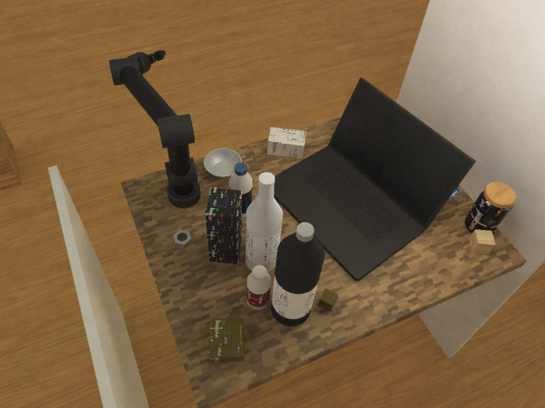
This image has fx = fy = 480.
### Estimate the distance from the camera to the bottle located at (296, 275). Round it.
88 cm

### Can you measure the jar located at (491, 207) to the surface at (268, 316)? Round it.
57 cm

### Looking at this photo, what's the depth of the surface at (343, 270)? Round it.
115 cm

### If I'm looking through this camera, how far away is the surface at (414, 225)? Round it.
122 cm

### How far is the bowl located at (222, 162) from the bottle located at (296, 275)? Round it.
54 cm

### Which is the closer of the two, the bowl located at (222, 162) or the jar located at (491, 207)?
the jar

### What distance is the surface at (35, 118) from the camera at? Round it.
239 cm

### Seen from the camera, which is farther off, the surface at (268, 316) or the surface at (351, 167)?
the surface at (351, 167)

